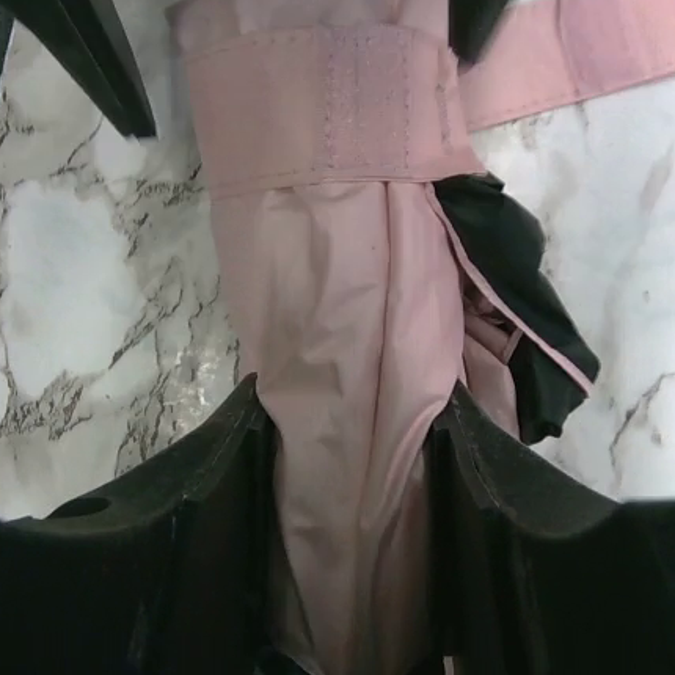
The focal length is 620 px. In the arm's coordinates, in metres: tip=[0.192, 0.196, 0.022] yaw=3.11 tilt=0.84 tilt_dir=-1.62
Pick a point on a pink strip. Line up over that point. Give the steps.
Pink strip: at (609, 35)
Where the gripper would land: (357, 390)
Error right in the image ~ 0.070 m
Error up in the image ~ 0.094 m
Image right, in the arm's axes = (cos(yaw), sin(yaw)) = (cos(3.11), sin(3.11)) = (-1.000, 0.032)
Image up, in the arm's axes = (-sin(yaw), cos(yaw)) = (-0.032, -1.000)
Move = error right * image right + error up * image up = 0.070 * (-1.000, 0.032) + 0.094 * (-0.032, -1.000) = (-0.073, -0.092) m
Target = tip + move = (0.192, 0.196) + (-0.073, -0.092) = (0.119, 0.104) m
Length of the move = sqrt((-0.073)**2 + (-0.092)**2) = 0.117 m
Lined up already (within 0.02 m)? 0.117 >= 0.02, so no
